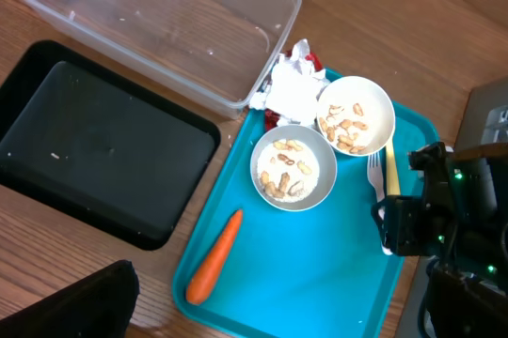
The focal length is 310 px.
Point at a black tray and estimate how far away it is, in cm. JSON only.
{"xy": [95, 146], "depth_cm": 42.0}
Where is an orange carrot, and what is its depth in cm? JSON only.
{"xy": [203, 281], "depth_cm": 39.9}
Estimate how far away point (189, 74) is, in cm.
45.4
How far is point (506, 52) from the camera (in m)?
0.568
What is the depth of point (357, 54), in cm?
51.0
